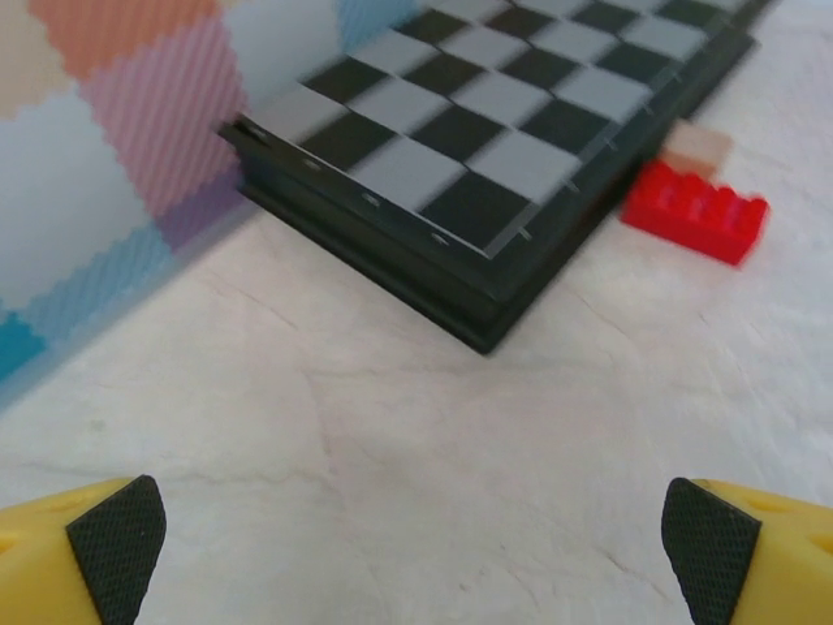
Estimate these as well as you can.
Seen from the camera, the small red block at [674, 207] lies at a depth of 25.9 centimetres.
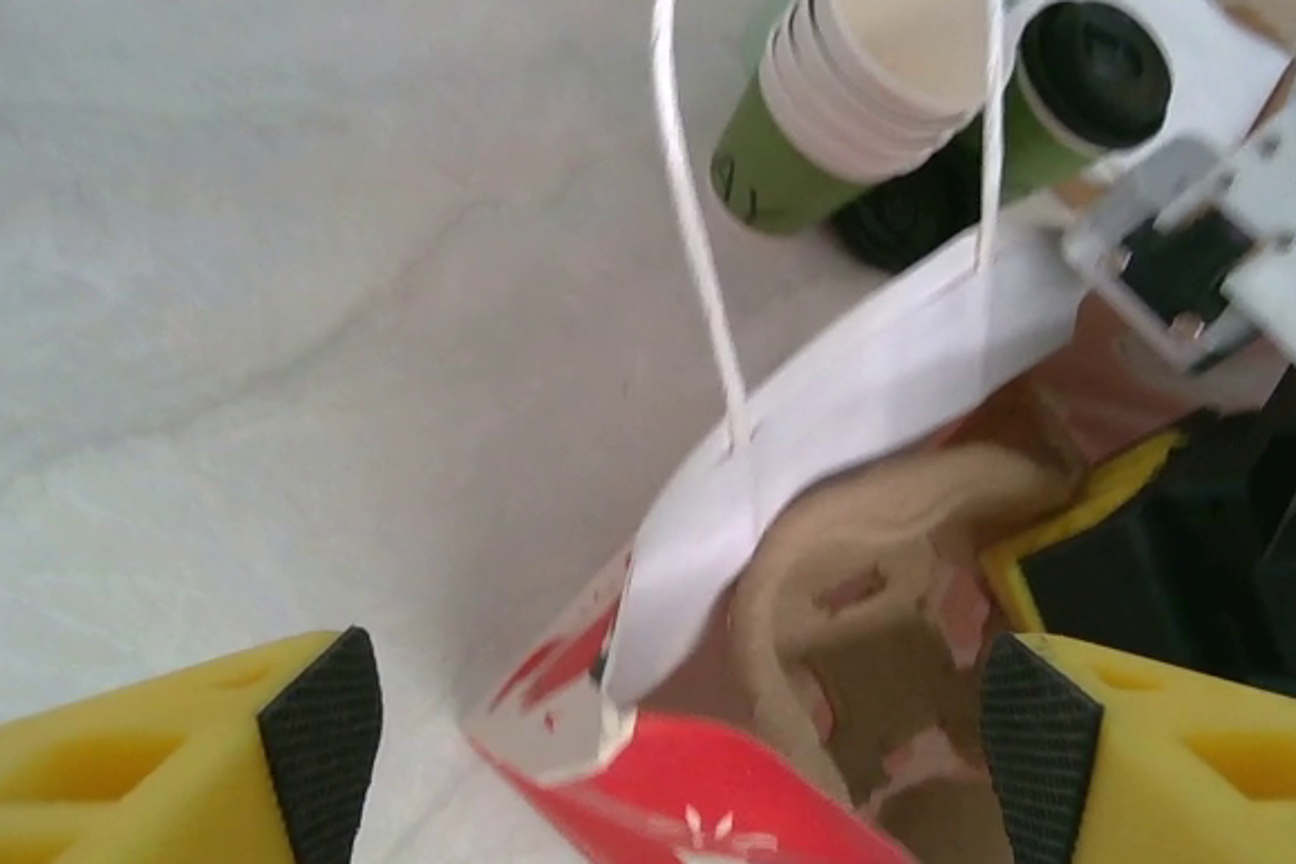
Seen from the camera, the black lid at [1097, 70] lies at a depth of 43.3 centimetres.
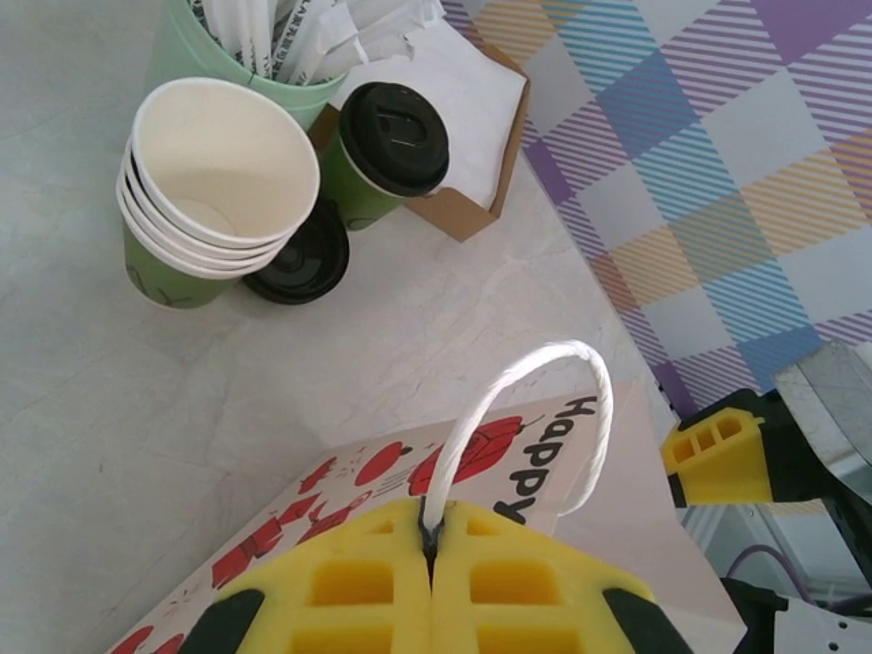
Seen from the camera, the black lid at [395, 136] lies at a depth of 37.4 centimetres.
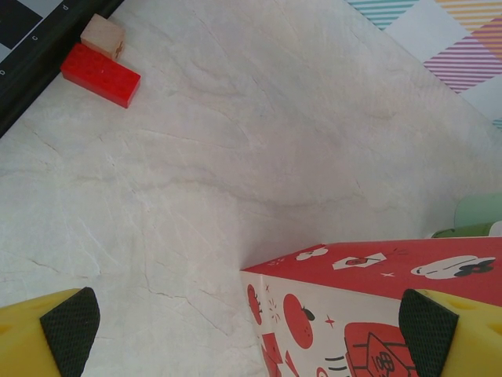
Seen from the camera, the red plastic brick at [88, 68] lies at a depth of 28.6 centimetres.
